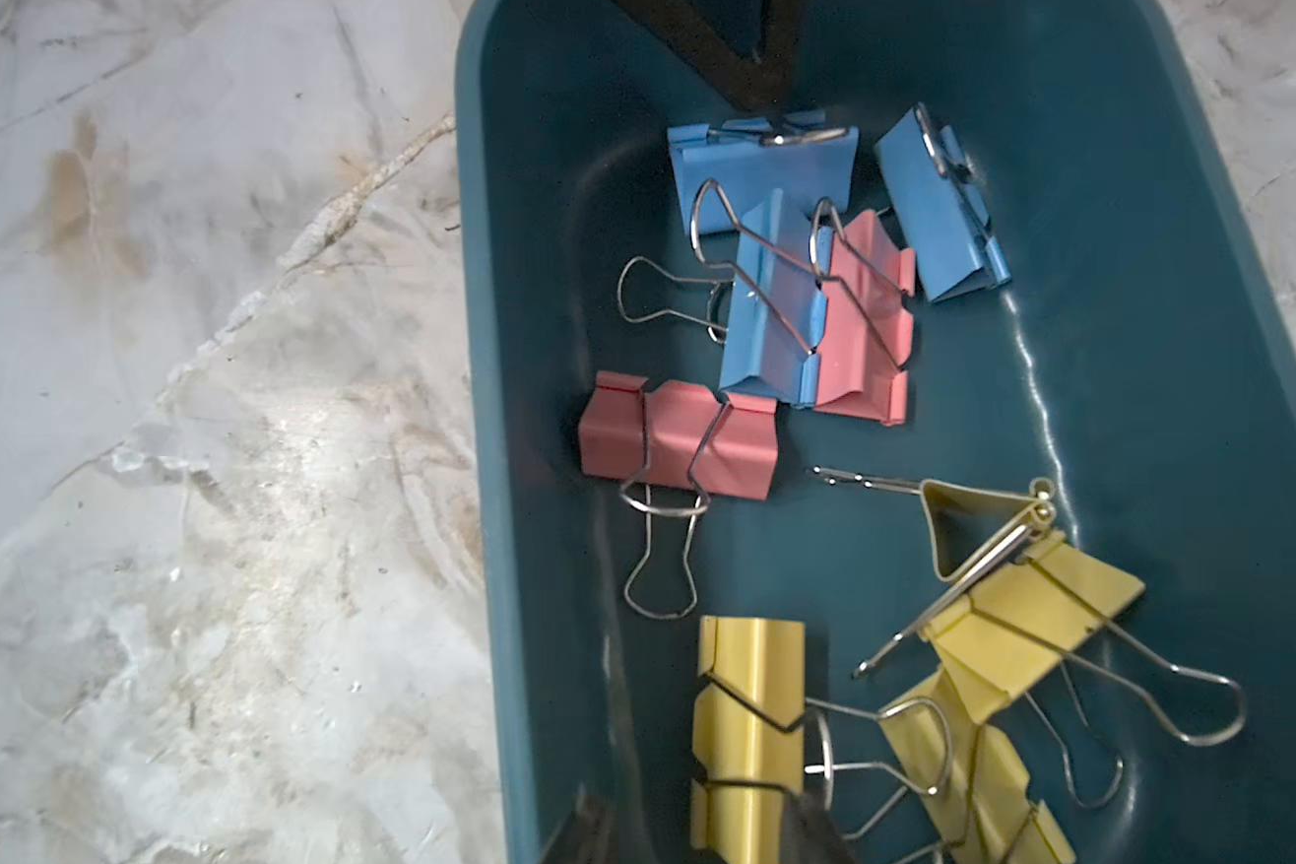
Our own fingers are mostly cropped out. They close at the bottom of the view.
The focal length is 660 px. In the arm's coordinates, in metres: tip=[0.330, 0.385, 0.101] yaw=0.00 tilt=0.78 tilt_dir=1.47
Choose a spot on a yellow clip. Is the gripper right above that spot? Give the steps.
Yellow clip: pixel (745, 735)
Going straight down, the gripper lands at: (674, 764)
Gap right in the image ≈ 0.016 m
Gap up in the image ≈ 0.007 m
Image right, in the arm's axes = (cos(yaw), sin(yaw)) = (cos(0.00), sin(0.00)) = (1.000, 0.000)
Image up, in the arm's axes = (-sin(yaw), cos(yaw)) = (0.000, 1.000)
Move = gap right × image right + gap up × image up = 0.016 × (1.000, 0.000) + 0.007 × (0.000, 1.000) = (0.016, 0.007) m
New position = tip + move = (0.330, 0.385) + (0.016, 0.007) = (0.346, 0.392) m
Length of the move = √(0.016² + 0.007²) = 0.017 m
Lined up (within 0.02 m)? 0.017 < 0.02, so yes
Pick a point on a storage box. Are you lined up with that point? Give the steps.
Storage box: pixel (1201, 378)
Going straight down, the gripper lands at: (674, 764)
Gap right in the image ≈ 0.116 m
Gap up in the image ≈ 0.081 m
Image right, in the arm's axes = (cos(yaw), sin(yaw)) = (cos(0.00), sin(0.00)) = (1.000, 0.000)
Image up, in the arm's axes = (-sin(yaw), cos(yaw)) = (0.000, 1.000)
Move = gap right × image right + gap up × image up = 0.116 × (1.000, 0.000) + 0.081 × (0.000, 1.000) = (0.116, 0.081) m
New position = tip + move = (0.330, 0.385) + (0.116, 0.081) = (0.446, 0.466) m
Length of the move = √(0.116² + 0.081²) = 0.141 m
Lined up (within 0.02 m)? 0.141 ≥ 0.02, so no
